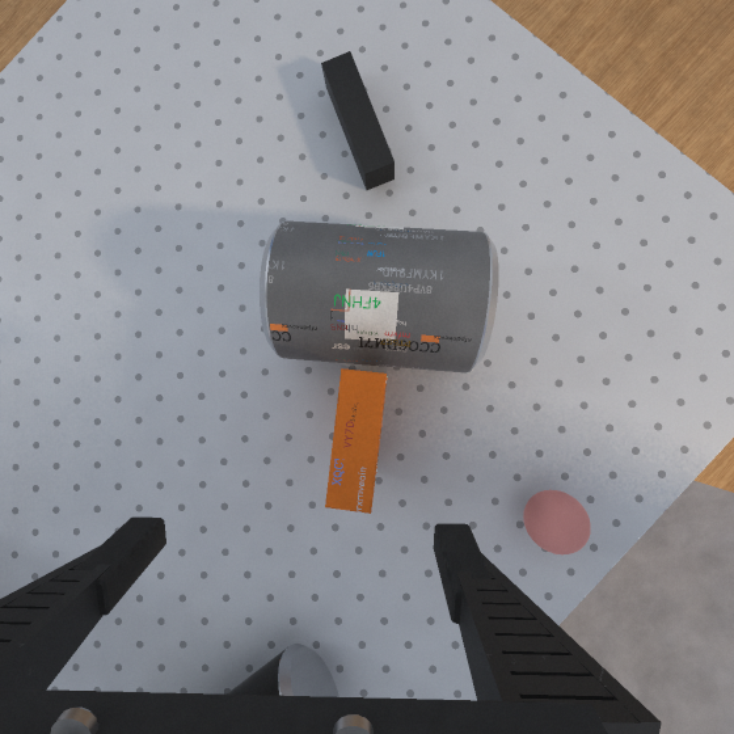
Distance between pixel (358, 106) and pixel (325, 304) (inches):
5.7 inches
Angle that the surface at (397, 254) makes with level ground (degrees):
20°
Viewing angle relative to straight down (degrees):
4°
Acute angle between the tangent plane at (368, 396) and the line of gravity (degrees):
90°
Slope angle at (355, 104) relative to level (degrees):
0°
